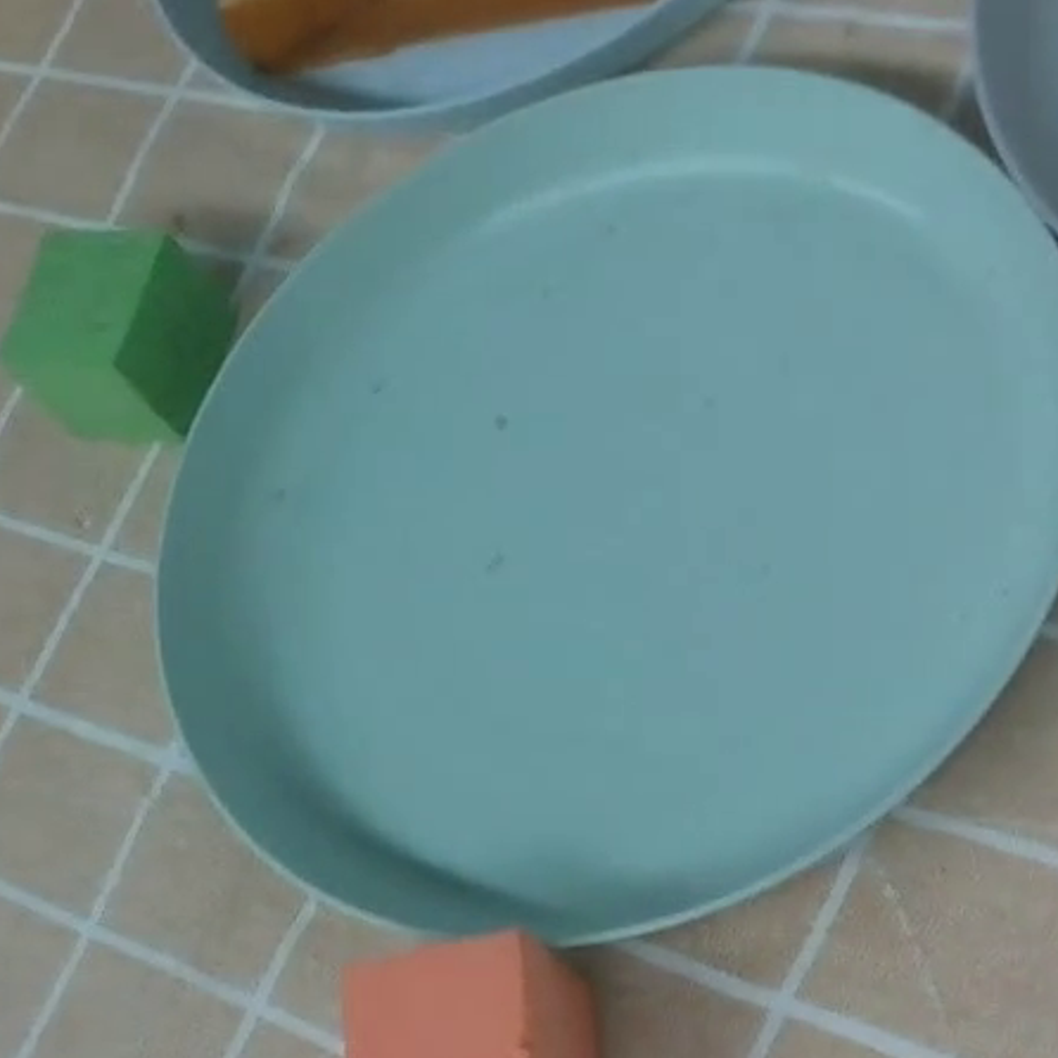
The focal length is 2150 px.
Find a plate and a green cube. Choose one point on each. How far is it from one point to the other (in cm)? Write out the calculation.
Plate: at (634, 473), depth ≈ 42.8 cm
Green cube: at (129, 319), depth ≈ 47.0 cm
Gap across the image ≈ 11.0 cm
Depth gap = 47.0 - 42.8 = 4.2 cm
Total distance = √(gap across the image² + depth gap²) = √(11.0² + 4.2²) = 11.8 cm
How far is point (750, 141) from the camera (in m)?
0.436
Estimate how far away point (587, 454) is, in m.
0.435
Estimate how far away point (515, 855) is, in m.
0.410
